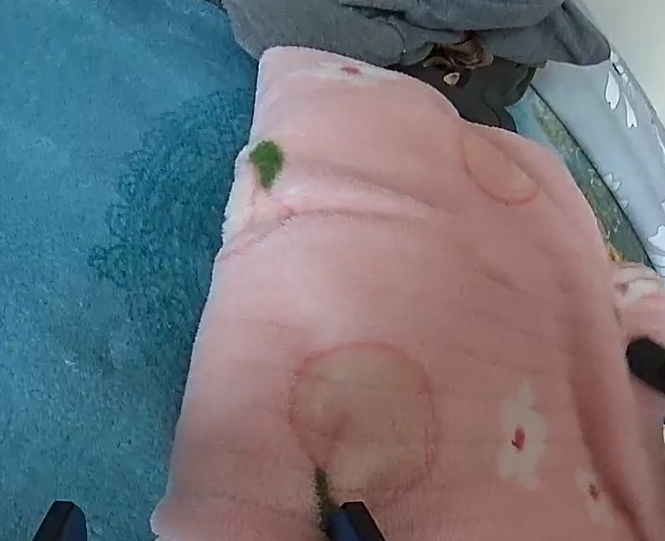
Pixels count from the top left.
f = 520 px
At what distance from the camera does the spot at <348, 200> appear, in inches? roughly 5.9 inches
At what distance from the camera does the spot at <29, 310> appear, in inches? roughly 5.4 inches
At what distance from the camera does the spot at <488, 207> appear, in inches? roughly 7.1 inches
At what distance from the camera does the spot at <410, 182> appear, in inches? roughly 6.5 inches
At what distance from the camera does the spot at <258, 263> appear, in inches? roughly 5.4 inches
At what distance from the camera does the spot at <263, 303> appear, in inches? roughly 5.2 inches
